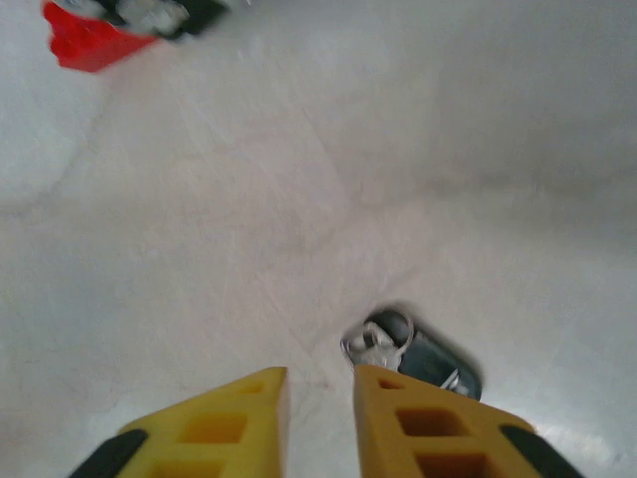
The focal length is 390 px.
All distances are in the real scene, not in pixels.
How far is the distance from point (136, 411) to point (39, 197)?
0.524ft

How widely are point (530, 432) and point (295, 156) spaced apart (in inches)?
4.94

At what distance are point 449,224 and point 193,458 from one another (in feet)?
0.351

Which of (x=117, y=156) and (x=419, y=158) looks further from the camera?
(x=117, y=156)

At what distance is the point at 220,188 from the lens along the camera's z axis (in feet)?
0.601

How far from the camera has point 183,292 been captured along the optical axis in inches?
8.22

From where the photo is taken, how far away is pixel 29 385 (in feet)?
1.070

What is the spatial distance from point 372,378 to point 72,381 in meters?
0.292

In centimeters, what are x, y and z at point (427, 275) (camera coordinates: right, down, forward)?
(4.1, 1.3, 14.1)

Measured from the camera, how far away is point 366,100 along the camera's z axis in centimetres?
14.1

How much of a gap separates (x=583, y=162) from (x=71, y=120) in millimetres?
260

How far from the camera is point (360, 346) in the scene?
0.521 ft

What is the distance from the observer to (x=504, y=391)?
13.5 centimetres

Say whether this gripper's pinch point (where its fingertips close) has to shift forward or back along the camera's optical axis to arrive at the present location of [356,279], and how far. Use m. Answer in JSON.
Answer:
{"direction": "forward", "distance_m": 0.063}

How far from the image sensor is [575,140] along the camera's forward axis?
11.2 cm

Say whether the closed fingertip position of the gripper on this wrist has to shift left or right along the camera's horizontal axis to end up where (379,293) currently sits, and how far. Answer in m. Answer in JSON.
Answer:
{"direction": "right", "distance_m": 0.024}

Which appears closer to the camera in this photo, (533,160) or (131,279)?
(533,160)

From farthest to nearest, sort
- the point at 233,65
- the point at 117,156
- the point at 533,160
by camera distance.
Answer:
the point at 117,156
the point at 233,65
the point at 533,160

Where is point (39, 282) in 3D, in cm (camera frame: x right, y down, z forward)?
(-20.4, 3.1, 28.7)

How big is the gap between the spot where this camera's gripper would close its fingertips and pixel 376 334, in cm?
6.5

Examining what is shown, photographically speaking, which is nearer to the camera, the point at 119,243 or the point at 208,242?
the point at 208,242

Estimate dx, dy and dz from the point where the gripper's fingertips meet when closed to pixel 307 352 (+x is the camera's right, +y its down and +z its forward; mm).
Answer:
(-5, 15, 81)

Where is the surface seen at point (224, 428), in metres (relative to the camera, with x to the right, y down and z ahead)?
(-0.017, 0.035, 0.072)

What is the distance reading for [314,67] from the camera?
0.489ft

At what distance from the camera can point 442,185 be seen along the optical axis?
133mm

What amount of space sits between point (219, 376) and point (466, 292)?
5.35 inches

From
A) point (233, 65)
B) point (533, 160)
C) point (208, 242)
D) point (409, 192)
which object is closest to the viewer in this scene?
point (533, 160)
